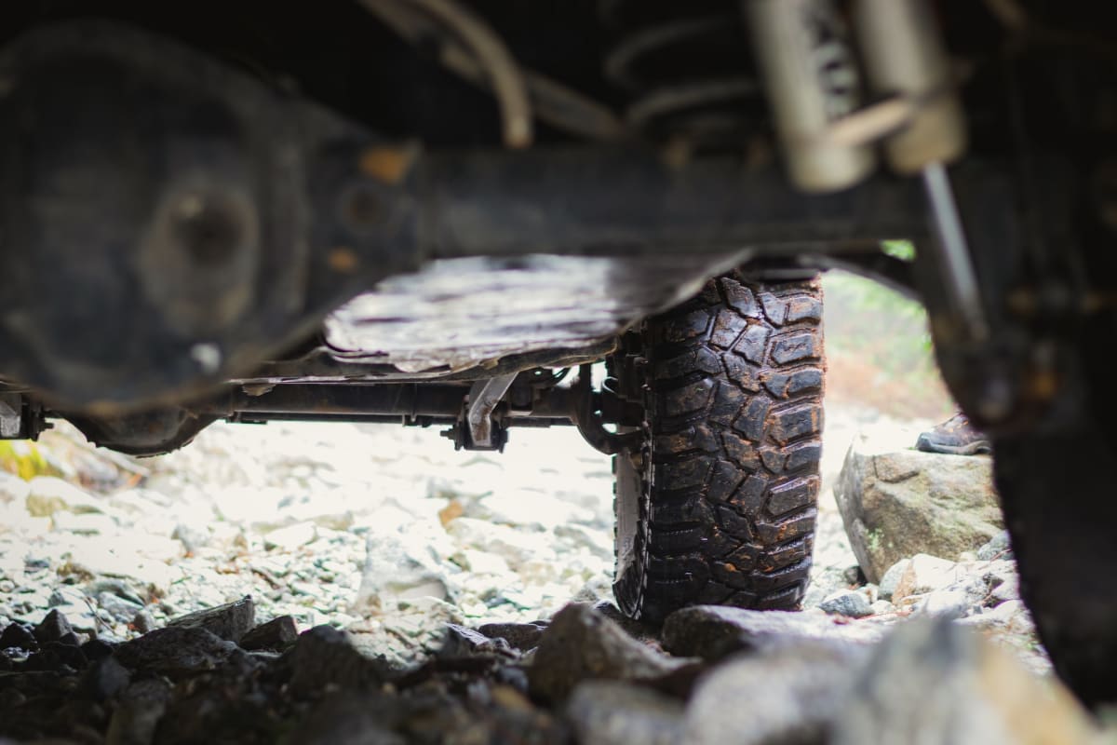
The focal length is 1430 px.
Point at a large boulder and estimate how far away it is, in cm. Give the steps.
Location: (912, 504)
Edge pixels: (837, 499), (1000, 508)
Apparent size = sqrt((1000 - 837)^2 + (508 - 499)^2) = 163 px
True size: about 35.0 cm
Depth = focal length * true size / apparent size = 1430 * 35.0 / 163 = 307.1 cm
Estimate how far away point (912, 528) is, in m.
2.97
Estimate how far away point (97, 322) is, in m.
1.24
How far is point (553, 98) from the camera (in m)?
1.31
